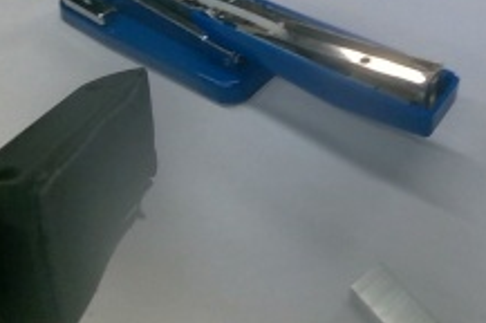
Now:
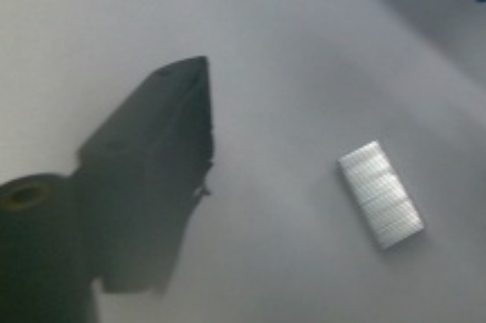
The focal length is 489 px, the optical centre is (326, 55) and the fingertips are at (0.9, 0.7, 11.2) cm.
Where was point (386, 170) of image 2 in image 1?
[393, 284]
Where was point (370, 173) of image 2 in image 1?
[380, 291]
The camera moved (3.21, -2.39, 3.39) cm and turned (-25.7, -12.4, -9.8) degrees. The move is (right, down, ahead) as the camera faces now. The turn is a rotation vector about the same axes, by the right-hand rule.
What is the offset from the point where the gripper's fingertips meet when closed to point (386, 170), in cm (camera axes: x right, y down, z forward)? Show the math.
Match in image 1: (393, 284)
Lens distortion: small
Corrected for the turn = (393, 284) rotated by (25.7, 12.4, 9.8) degrees = (474, 71)
Disparity in y = 71 − 170 = -99 px
Pixels from centre = 71 − 55 = 16 px
Depth = (focal length × move down − pixels from centre × move ahead) ÷ disparity = (489 × (-2.39) − 16 × 3.39) ÷ (-99) = (-1168.71 − 54.24) ÷ (-99) = -1222.95 ÷ (-99) = 12.4 cm
Right of the camera = (x − centre x) × depth ÷ focal length = (386 − 326) × 12.4 ÷ 489 = 1.5 cm
Down from the camera = (y − centre y) × depth ÷ focal length = (170 − 55) × 12.4 ÷ 489 = 2.9 cm
Offset = (right, down, depth) − fingertips = (1.5, 2.9, 12.4) − (0.9, 0.7, 11.2) = (0.6, 2.2, 1.2) cm
Between the fingers? no
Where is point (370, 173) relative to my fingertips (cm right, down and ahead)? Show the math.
Match in image 1: (380, 291)
Lens distortion: small
Corrected for the turn = (380, 291) rotated by (25.7, 12.4, 9.8) degrees = (460, 74)
Disparity in y = 74 − 173 = -99 px
Pixels from centre = 74 − 55 = 19 px
Depth = (focal length × move down − pixels from centre × move ahead) ÷ disparity = (489 × (-2.39) − 19 × 3.39) ÷ (-99) = (-1168.71 − 64.41) ÷ (-99) = -1233.12 ÷ (-99) = 12.5 cm
Right of the camera = (x − centre x) × depth ÷ focal length = (370 − 326) × 12.5 ÷ 489 = 1.1 cm
Down from the camera = (y − centre y) × depth ÷ focal length = (173 − 55) × 12.5 ÷ 489 = 3.0 cm
Offset = (right, down, depth) − fingertips = (1.1, 3.0, 12.5) − (0.9, 0.7, 11.2) = (0.2, 2.3, 1.3) cm
Between the fingers? no
